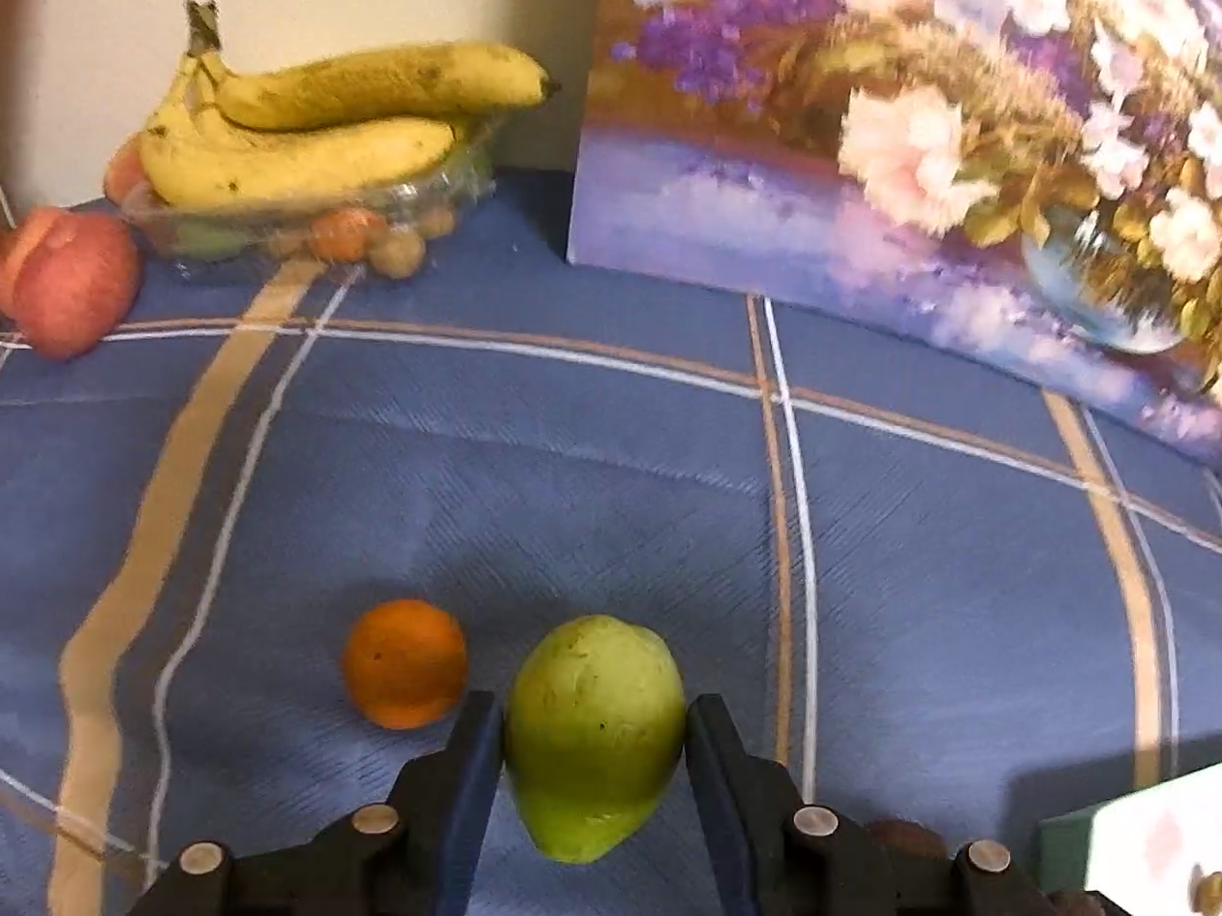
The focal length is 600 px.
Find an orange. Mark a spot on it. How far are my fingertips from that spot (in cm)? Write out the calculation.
Where the fingertips would meet: pixel (584, 702), depth ≈ 13.1 cm
Orange: pixel (404, 661), depth ≈ 14.5 cm
Ahead = object depth - fingertip depth = 14.5 - 13.1 = 1.4 cm
Right of the fingertips ≈ -4.6 cm
Down from the fingertips ≈ -0.6 cm
Total distance = sqrt(ahead^2 + right^2 + down^2) = sqrt(1.4^2 + (-4.6)^2 + (-0.6)^2) = 4.8 cm
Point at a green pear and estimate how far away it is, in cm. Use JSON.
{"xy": [590, 692], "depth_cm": 10.7}
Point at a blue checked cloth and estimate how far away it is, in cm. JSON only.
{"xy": [479, 470], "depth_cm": 19.9}
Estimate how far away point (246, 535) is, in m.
0.178
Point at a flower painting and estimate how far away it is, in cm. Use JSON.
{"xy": [915, 110], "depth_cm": 17.6}
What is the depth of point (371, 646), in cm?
14.6
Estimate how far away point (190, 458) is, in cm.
18.8
